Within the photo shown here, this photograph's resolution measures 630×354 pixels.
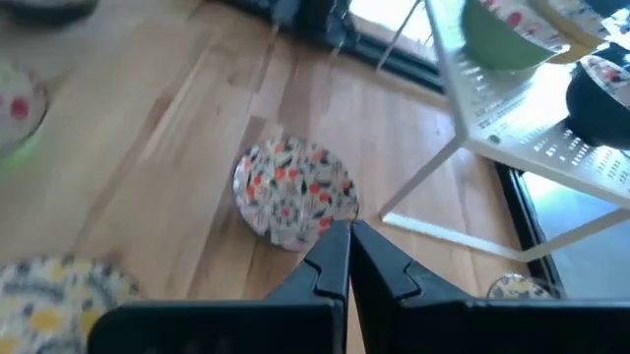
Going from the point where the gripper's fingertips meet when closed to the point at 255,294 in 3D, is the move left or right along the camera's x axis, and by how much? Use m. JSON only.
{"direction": "left", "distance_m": 0.069}

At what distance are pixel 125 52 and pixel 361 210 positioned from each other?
0.34 m

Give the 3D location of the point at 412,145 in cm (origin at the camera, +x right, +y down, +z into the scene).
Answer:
(14.0, -5.0, 48.9)

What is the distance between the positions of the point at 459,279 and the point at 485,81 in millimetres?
226

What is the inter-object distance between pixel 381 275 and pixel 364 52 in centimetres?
55.5

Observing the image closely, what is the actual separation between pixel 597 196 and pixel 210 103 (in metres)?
0.42

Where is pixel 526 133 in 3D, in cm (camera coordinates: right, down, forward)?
(19.7, -4.3, 30.5)

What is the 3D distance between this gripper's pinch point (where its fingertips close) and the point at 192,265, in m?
0.21

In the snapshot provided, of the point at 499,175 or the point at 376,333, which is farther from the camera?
the point at 499,175

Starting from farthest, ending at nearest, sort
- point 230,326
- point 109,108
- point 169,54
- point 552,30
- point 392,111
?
point 392,111
point 169,54
point 552,30
point 109,108
point 230,326

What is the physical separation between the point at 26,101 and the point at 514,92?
472 mm

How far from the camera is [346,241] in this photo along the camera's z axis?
0.09 metres

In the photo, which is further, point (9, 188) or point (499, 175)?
point (499, 175)

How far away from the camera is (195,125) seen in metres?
0.36

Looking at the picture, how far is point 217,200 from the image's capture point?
1.046 ft

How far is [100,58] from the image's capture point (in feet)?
1.20

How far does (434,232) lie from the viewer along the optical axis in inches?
15.72

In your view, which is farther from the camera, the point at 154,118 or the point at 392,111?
the point at 392,111

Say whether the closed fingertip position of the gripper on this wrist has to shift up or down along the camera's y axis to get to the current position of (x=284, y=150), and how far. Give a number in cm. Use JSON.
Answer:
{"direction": "up", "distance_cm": 4.6}

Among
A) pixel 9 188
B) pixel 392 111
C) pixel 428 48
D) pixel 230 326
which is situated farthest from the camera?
pixel 428 48

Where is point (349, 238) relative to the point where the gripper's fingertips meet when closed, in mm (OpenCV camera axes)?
(-3, -2, -20)

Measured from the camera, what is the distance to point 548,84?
40.9 cm

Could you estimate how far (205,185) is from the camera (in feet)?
1.06

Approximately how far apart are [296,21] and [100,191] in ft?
1.29

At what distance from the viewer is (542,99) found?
0.37m

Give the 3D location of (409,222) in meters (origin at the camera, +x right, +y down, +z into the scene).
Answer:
(0.109, 0.056, 0.393)

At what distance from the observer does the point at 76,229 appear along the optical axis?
25.7cm
